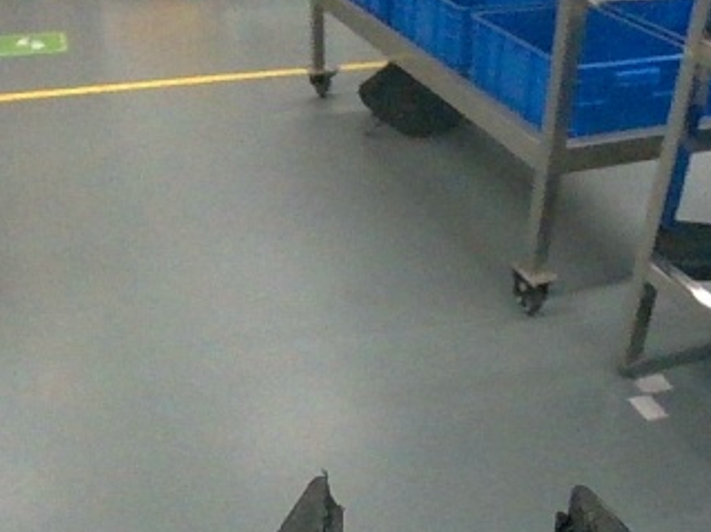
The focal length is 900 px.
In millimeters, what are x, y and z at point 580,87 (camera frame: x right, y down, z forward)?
(446, -352, 1789)

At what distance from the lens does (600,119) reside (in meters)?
1.849

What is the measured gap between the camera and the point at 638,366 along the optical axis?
181.7cm

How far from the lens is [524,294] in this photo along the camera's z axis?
1977mm

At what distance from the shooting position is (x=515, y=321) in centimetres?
196.5

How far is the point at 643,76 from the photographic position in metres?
1.839

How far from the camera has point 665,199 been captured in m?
1.591

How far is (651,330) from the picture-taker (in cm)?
193.5

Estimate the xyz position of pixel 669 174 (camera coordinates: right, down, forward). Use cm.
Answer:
(55.0, -15.9, 156.9)

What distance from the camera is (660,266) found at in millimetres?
1644

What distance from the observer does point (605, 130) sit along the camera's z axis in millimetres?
1869
